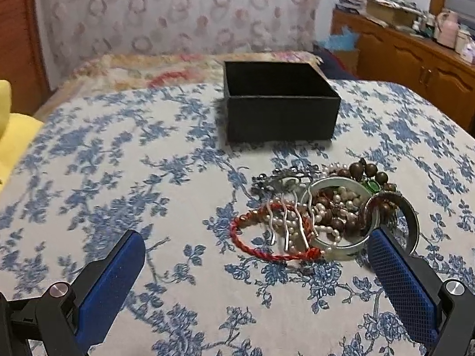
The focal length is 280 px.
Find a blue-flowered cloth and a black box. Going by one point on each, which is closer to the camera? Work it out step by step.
Blue-flowered cloth: at (220, 338), depth ~ 14.3 cm
Black box: at (275, 102), depth ~ 29.0 cm
Compare the depths: 14.3 < 29.0
Closer to the camera: blue-flowered cloth
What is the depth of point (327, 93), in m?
0.335
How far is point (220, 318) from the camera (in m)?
0.155
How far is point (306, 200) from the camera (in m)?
0.227
